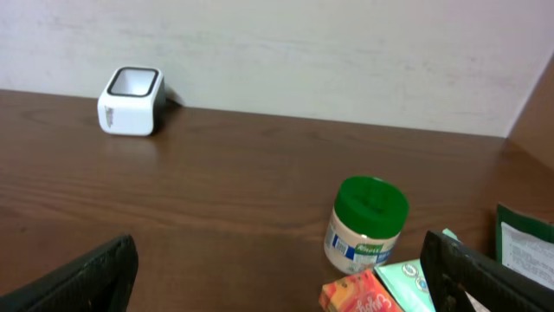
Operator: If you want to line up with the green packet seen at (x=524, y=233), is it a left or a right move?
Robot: right
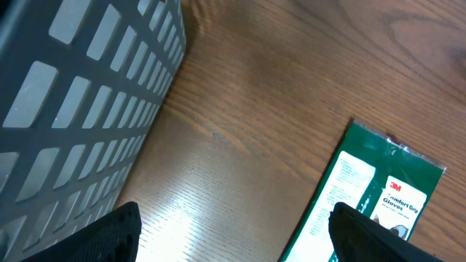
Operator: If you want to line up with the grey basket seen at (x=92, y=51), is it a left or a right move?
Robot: left
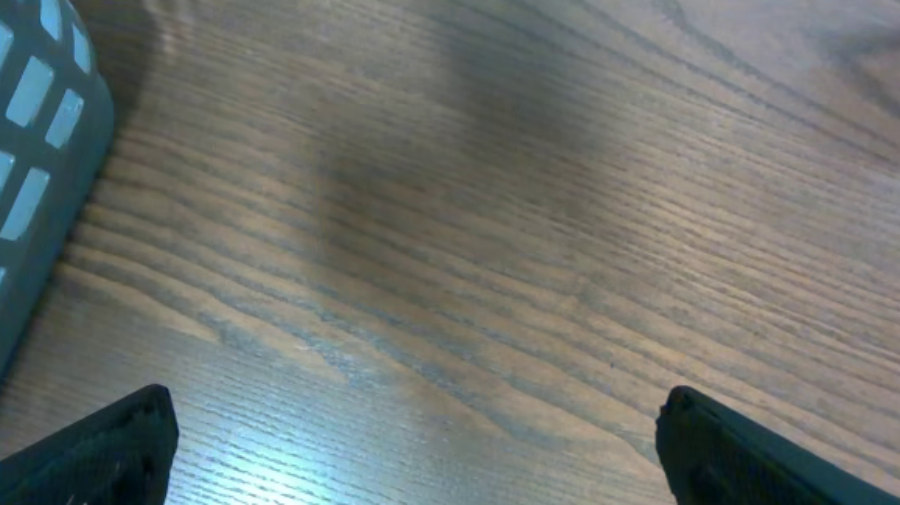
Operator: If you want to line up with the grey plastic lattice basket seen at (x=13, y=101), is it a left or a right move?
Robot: left
